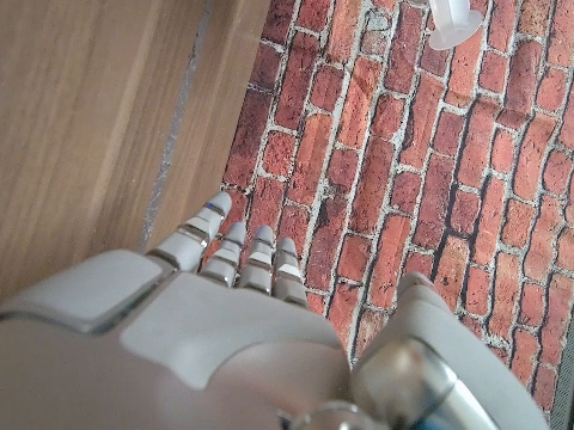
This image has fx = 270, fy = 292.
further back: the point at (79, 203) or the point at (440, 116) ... The point at (440, 116)
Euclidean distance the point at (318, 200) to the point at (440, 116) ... 31 cm
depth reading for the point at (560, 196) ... 59 cm
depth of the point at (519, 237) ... 58 cm
